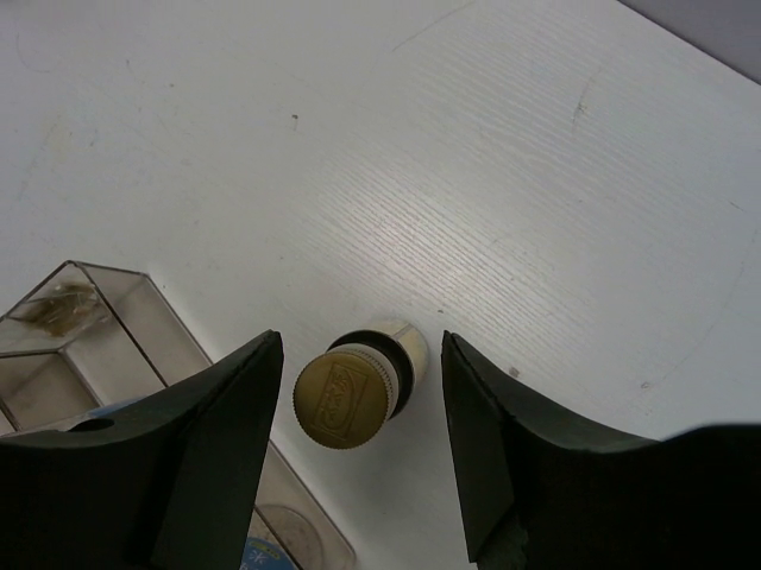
Question: How far am I from the gold cap, measured at the fingertips?
a. 22 mm b. 36 mm
Answer: a.

